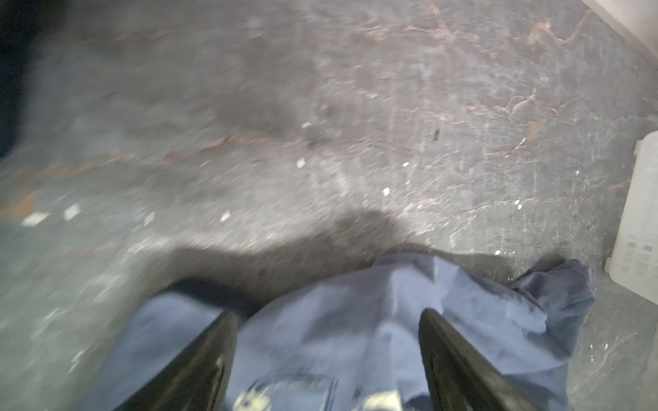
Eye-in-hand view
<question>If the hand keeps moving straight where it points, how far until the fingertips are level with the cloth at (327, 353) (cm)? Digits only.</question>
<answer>1.9</answer>
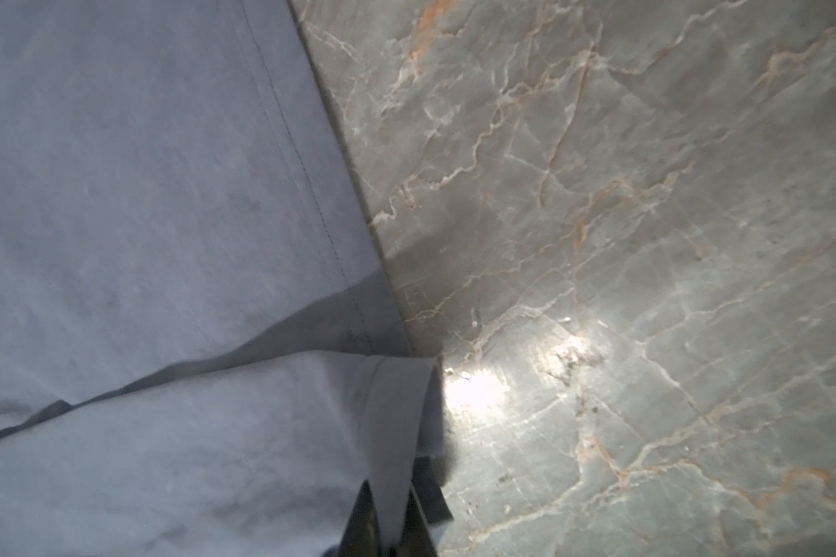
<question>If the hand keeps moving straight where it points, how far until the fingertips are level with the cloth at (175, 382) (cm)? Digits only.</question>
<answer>6.3</answer>
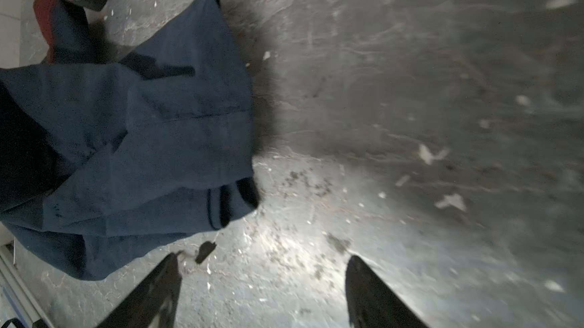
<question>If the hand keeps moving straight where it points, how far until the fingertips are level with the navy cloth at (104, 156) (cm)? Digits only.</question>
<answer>10.8</answer>
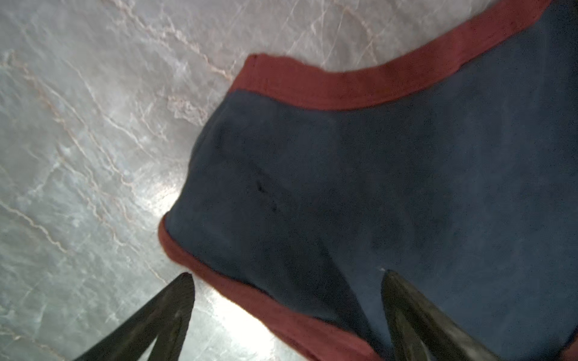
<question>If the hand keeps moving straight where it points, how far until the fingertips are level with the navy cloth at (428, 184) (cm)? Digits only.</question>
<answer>3.3</answer>
